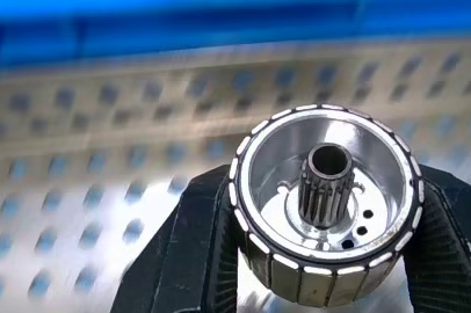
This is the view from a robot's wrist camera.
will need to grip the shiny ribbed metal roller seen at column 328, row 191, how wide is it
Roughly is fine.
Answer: From the image, the width of the shiny ribbed metal roller seen at column 328, row 191 is estimated at 0.03 metres.
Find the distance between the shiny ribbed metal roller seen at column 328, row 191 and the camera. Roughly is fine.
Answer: The shiny ribbed metal roller seen at column 328, row 191 sits 0.08 metres from the camera.
